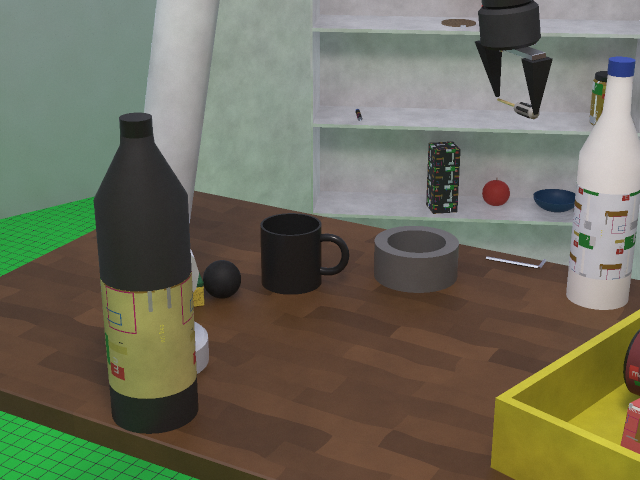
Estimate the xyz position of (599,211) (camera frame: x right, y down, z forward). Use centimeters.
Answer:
(33.0, -3.4, 129.0)

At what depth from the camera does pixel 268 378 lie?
1.18 metres

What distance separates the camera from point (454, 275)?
140.2cm

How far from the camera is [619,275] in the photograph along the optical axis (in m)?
1.32

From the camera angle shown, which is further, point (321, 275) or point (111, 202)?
point (321, 275)

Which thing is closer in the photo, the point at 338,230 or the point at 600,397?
the point at 600,397

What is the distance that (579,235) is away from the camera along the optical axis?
4.329 ft

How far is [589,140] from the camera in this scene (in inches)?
50.72

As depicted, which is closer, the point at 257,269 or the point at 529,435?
the point at 529,435

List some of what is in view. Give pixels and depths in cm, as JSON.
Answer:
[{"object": "bottle", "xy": [607, 200], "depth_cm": 128.2}]

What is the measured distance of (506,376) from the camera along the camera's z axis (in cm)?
118.4

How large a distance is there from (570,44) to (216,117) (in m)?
1.02

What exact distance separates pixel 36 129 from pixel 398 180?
134.8 centimetres

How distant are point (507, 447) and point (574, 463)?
71 millimetres

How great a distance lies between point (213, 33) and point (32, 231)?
9.035ft

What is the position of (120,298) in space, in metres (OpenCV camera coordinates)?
(-0.188, 0.055, 1.027)

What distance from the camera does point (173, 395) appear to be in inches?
42.19

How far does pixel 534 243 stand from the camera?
3250 mm
